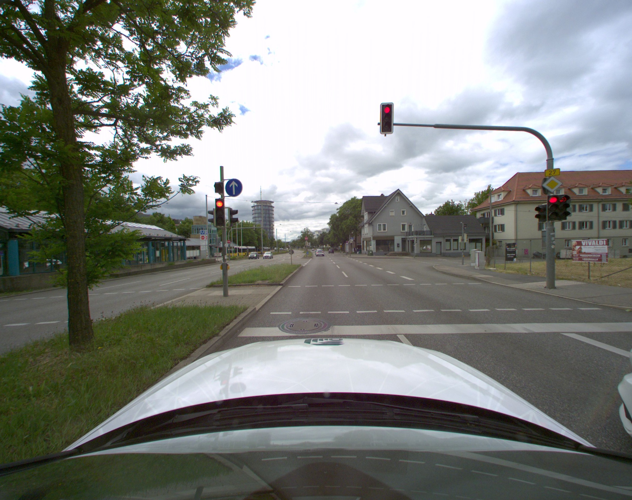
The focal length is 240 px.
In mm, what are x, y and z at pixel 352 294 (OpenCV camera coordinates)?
(1079, 1519, 8023)

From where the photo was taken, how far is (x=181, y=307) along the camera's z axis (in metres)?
5.31

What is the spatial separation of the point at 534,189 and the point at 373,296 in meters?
48.8

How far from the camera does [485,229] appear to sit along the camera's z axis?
46864 millimetres

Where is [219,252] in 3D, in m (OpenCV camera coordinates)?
(-30.96, 1.15, 72.72)

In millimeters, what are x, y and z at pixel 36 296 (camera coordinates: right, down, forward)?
(-12469, 2072, 10394)

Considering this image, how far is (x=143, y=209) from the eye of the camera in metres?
3.57

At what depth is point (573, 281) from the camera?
9060 mm

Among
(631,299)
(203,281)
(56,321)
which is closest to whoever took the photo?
(56,321)

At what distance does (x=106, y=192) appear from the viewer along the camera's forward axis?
363 centimetres

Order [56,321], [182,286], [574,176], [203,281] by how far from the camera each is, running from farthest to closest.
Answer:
1. [574,176]
2. [203,281]
3. [182,286]
4. [56,321]

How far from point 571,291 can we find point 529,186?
4454 cm

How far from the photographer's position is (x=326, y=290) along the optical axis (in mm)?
8839

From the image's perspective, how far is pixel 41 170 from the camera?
2.81m

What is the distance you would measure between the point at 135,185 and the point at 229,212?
3.73 meters

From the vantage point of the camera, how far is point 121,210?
3758 millimetres

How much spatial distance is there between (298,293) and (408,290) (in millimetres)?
3967

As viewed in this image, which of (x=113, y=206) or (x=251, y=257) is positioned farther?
(x=251, y=257)

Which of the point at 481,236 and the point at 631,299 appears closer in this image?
the point at 631,299

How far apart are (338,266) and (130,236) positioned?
1754 centimetres

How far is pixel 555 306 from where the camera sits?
608 cm

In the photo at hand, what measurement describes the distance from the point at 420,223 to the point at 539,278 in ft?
116

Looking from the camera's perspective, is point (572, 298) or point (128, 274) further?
point (128, 274)
